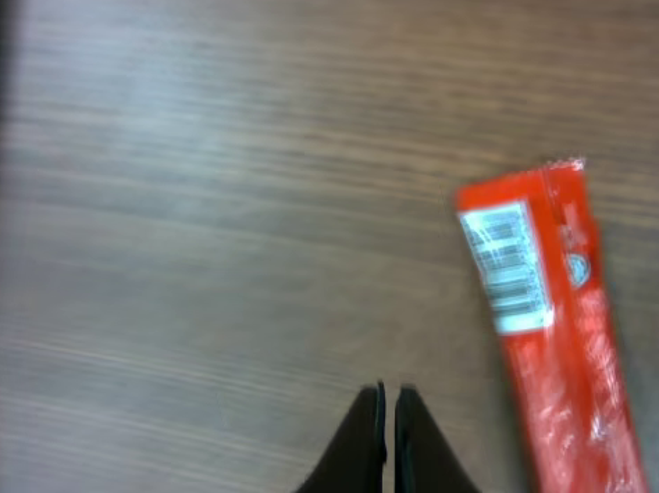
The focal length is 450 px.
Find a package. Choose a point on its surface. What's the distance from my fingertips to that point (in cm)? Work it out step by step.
Where the fingertips would meet: at (388, 407), depth ≈ 9.5 cm
Package: at (524, 213), depth ≈ 11.3 cm
Ahead = object depth − fingertip depth = 11.3 − 9.5 = 1.8 cm
Right of the fingertips ≈ 3.4 cm
Down from the fingertips ≈ -4.2 cm
Total distance = √(ahead² + right² + down²) = √(1.8² + 3.4² + (-4.2)²) = 5.7 cm
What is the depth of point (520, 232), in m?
0.113
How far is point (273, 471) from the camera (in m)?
0.139
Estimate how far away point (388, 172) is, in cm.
12.7
